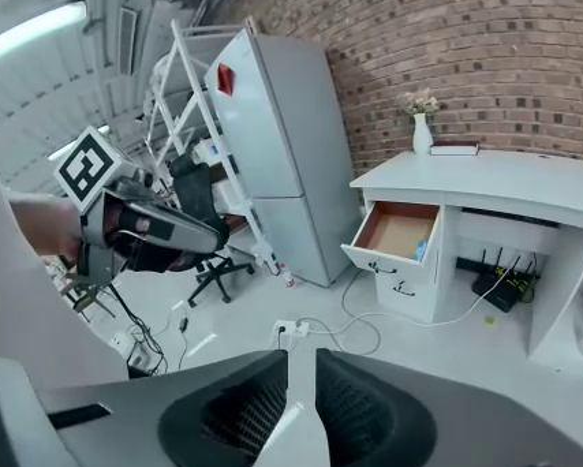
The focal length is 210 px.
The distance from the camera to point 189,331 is 1372 mm.
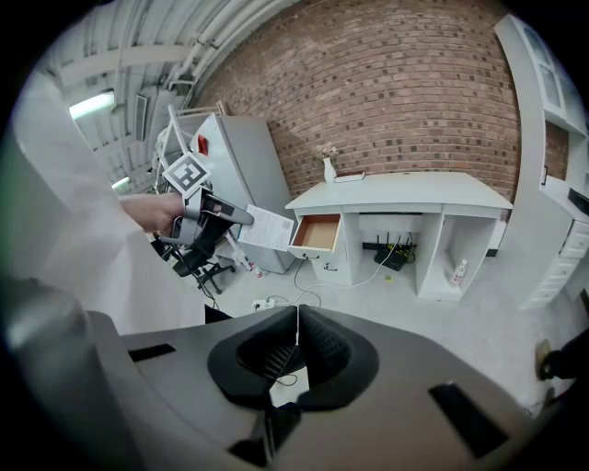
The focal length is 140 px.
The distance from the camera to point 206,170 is 203 mm.
